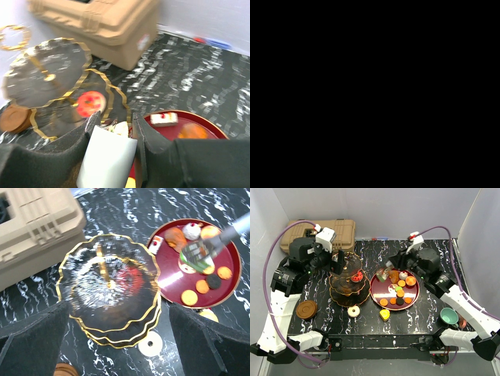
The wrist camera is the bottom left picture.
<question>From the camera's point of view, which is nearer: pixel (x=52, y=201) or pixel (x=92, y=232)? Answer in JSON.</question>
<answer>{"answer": "pixel (x=52, y=201)"}</answer>
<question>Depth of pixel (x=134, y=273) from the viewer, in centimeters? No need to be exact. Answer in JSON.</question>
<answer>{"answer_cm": 30}</answer>
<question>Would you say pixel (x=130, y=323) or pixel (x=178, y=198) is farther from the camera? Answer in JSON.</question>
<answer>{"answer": "pixel (x=178, y=198)"}</answer>
